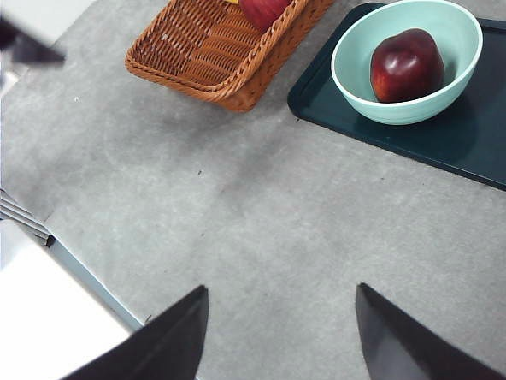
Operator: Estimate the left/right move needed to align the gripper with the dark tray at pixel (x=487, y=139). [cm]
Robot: 17 cm to the right or so.
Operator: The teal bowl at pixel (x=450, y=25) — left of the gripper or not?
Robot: No
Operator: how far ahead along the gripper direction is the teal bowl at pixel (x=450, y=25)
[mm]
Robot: Something like 260 mm.
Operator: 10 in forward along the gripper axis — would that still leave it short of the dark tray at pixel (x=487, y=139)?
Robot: No
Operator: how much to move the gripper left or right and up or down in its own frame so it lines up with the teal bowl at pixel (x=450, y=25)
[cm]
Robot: It's 15 cm to the right and 10 cm up in the gripper's frame.
